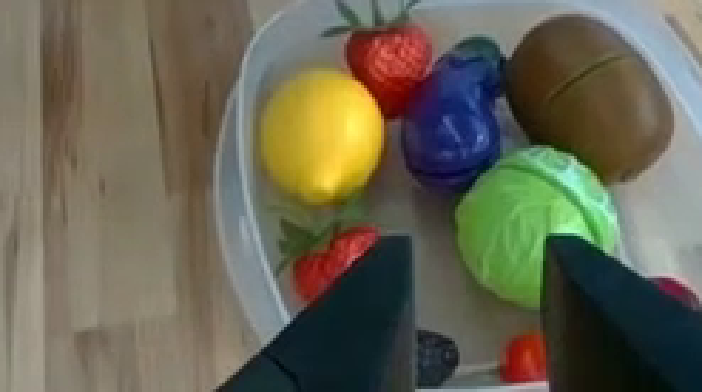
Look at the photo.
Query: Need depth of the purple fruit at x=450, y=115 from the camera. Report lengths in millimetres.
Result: In this image, the depth of the purple fruit at x=450, y=115 is roughly 318 mm.
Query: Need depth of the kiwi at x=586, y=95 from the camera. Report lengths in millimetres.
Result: In this image, the depth of the kiwi at x=586, y=95 is roughly 318 mm.
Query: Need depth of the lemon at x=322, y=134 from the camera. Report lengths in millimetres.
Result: In this image, the depth of the lemon at x=322, y=134 is roughly 310 mm.
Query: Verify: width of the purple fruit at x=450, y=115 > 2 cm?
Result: yes
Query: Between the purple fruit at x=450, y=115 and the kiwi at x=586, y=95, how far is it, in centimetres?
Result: The direct distance between the kiwi at x=586, y=95 and the purple fruit at x=450, y=115 works out to 4.7 cm.
